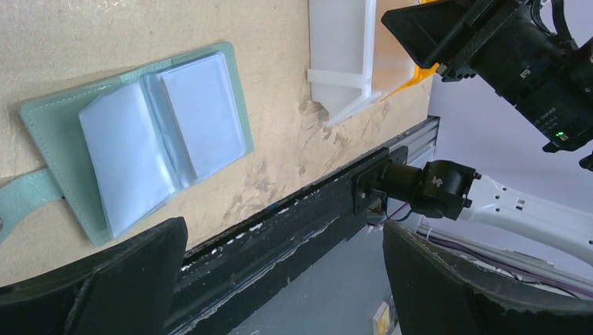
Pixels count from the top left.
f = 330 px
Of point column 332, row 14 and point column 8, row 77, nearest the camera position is point column 8, row 77.
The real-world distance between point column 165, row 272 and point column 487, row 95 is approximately 0.760 m.
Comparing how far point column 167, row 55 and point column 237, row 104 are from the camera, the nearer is point column 167, row 55.
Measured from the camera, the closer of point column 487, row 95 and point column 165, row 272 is point column 165, row 272.
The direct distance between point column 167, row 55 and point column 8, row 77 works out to 0.095 m.
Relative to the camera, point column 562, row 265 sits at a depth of 0.712 m.
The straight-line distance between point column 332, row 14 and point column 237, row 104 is 0.134 m.
